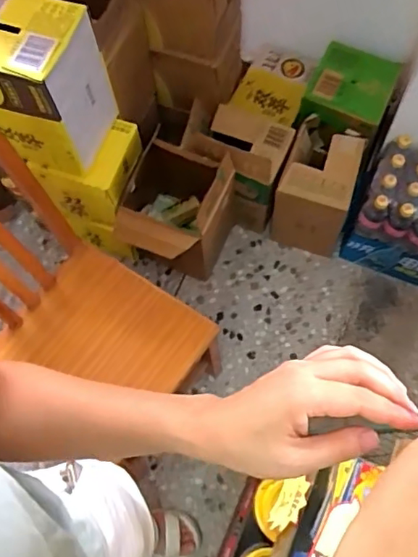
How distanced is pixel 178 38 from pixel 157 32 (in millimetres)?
50

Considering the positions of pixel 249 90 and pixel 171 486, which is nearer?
pixel 171 486

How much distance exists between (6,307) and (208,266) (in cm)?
65.7

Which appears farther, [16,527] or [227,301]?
[227,301]

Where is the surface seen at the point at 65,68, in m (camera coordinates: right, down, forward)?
(-0.268, -0.394, 1.008)

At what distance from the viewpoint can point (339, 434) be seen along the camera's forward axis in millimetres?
350

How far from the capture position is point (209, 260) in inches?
61.43

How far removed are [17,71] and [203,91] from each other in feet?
1.871

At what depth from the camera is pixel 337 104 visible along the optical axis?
1.372 metres

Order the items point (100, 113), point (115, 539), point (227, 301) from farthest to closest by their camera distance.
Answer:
point (227, 301)
point (100, 113)
point (115, 539)

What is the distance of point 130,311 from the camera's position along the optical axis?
1119mm

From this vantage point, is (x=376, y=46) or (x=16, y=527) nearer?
(x=16, y=527)

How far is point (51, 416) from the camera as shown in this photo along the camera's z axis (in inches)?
16.65

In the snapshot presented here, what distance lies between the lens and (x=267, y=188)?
1.361 meters

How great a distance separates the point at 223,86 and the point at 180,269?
515mm

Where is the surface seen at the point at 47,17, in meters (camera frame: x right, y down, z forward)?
(-0.287, -0.467, 0.956)

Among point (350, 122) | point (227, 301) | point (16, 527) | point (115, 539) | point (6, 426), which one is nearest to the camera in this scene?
point (16, 527)

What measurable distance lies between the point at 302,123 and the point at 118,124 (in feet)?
1.552

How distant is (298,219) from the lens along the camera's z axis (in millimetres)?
1437

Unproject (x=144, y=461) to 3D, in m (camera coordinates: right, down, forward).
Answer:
(-0.164, 0.464, 1.418)

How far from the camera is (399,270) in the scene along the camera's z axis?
1.482 meters

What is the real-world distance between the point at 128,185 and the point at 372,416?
0.991 meters

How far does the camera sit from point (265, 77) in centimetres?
154.9
